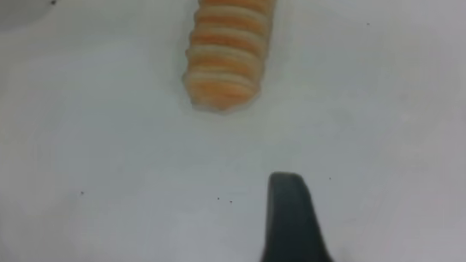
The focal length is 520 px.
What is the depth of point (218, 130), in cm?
42.0
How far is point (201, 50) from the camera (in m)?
0.403
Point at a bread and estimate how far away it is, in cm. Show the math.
Location: (227, 54)
Opposite edges: (194, 17), (270, 33)
Size in the image = √((270 - 194)² + (33 - 17)²) = 78 px
True size ≈ 6.2 cm
Depth = focal length × true size / size in the image = 520 × 6.2 / 78 = 41.3 cm
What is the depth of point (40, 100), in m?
0.437
